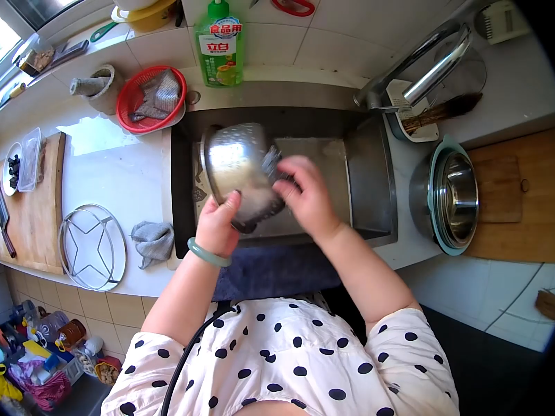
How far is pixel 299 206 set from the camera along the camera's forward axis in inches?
11.38

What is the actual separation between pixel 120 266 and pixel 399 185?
0.739 m

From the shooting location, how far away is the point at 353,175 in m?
0.703

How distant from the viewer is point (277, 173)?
0.953ft

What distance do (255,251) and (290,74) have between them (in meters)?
0.452

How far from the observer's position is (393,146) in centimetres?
52.4

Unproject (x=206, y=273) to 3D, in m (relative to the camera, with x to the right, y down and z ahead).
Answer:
(-0.103, 0.098, 0.292)

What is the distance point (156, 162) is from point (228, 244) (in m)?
0.261

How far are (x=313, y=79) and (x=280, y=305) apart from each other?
54.5 centimetres

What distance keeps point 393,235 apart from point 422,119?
0.329 metres

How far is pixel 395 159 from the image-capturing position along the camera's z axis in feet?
1.727

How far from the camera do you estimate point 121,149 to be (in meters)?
0.395

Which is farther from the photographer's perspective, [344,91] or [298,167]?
[344,91]

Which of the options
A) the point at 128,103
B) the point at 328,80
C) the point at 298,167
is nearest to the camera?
the point at 298,167

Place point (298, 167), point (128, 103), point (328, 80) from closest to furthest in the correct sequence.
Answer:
point (298, 167) < point (128, 103) < point (328, 80)

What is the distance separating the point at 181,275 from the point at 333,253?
22.2cm

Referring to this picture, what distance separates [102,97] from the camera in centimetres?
29.4

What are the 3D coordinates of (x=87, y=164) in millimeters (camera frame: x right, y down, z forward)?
(-477, -107, 372)

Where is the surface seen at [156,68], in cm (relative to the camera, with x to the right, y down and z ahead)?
(-26.9, -32.2, 35.3)

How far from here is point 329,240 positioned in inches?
11.71

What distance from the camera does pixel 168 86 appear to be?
1.171 ft
